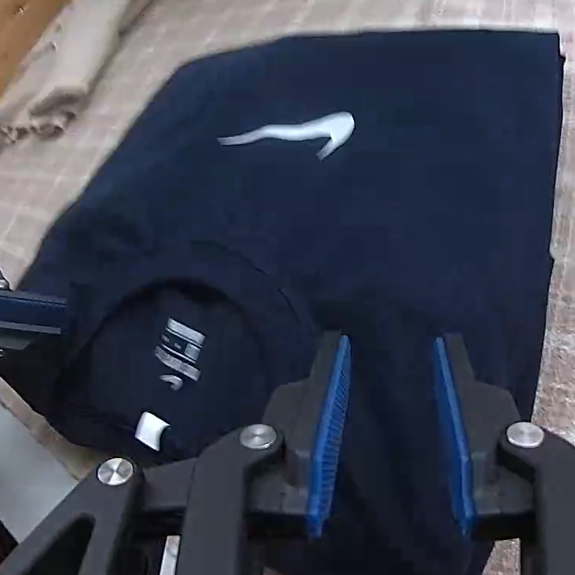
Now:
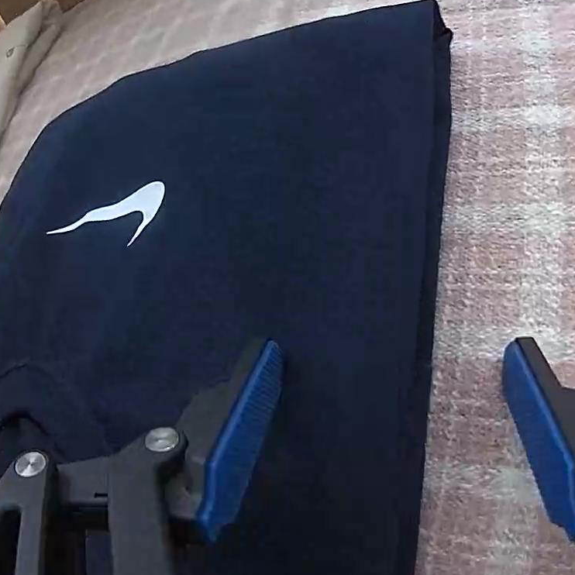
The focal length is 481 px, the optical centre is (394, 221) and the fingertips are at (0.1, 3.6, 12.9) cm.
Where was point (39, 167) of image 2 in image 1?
[187, 95]
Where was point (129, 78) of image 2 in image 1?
[288, 39]
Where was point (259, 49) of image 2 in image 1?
[423, 40]
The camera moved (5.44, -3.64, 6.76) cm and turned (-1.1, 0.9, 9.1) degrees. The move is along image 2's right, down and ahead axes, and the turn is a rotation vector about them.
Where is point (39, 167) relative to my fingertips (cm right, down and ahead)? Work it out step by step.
Match in image 1: (187, 95)
Lens distortion: too large to triangulate
Depth ≈ 21.9 cm
Right of the camera ≈ -20.3 cm
Down from the camera ≈ -3.0 cm
From the fingertips = (right, down, depth) − fingertips = (-20.3, -3.0, 21.9) − (0.1, 3.6, 12.9) = (-20.4, -6.6, 9.0) cm
Would closing now pinch that exact spot? no
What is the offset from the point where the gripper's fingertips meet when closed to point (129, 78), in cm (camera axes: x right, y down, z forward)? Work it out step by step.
Match in image 1: (288, 39)
Lens distortion: too large to triangulate
Depth ≈ 22.3 cm
Right of the camera ≈ -14.3 cm
Down from the camera ≈ -7.7 cm
From the fingertips = (right, down, depth) − fingertips = (-14.3, -7.7, 22.3) − (0.1, 3.6, 12.9) = (-14.4, -11.3, 9.4) cm
Would closing now pinch that exact spot? no
